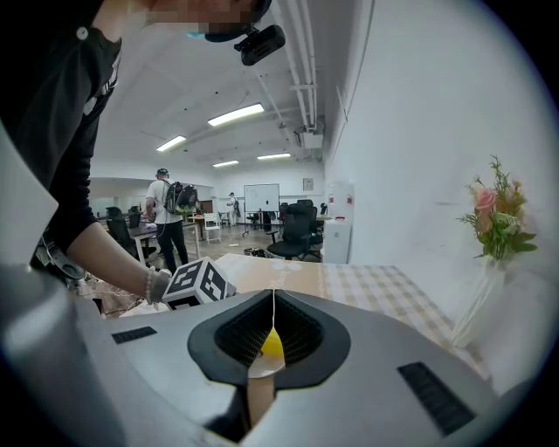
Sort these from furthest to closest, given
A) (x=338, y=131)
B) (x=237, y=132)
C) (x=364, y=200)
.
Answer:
(x=237, y=132) > (x=338, y=131) > (x=364, y=200)

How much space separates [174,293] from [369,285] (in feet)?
1.878

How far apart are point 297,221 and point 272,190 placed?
2426mm

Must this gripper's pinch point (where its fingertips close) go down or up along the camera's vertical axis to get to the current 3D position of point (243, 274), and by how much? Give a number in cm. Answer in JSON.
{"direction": "down", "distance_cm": 17.5}

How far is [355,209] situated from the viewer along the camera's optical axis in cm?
134.4

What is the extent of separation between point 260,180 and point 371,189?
484.8cm

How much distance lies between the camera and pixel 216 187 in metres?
5.424

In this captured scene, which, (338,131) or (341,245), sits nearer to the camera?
(341,245)

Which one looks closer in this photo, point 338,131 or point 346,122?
point 346,122

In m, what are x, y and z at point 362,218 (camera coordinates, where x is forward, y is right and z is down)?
(1.116, 0.788, -0.040)

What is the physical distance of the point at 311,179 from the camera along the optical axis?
4969 millimetres

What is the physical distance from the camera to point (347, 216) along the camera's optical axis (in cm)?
146.9

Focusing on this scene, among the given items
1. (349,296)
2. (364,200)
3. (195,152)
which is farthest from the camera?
(195,152)

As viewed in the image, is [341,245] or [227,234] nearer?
[341,245]

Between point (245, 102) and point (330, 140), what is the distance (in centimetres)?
225.1

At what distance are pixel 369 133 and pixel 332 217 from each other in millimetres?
1018

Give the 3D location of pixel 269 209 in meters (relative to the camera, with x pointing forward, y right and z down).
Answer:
(4.403, -0.303, -0.439)

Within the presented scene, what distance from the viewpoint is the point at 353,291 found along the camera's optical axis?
0.397 metres

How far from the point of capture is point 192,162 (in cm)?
455.8

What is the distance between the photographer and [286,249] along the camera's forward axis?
6.128ft

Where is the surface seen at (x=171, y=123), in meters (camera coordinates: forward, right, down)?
(2.533, -2.998, -2.797)

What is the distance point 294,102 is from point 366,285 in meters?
3.669

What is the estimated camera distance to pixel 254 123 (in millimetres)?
3093

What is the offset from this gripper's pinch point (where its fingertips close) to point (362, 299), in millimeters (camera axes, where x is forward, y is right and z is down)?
(237, 278, 195)

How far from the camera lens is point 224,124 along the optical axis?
3056mm

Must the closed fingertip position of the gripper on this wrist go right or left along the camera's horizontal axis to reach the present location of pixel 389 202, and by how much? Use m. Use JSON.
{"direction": "right", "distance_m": 0.647}

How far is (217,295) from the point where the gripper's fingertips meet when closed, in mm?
118
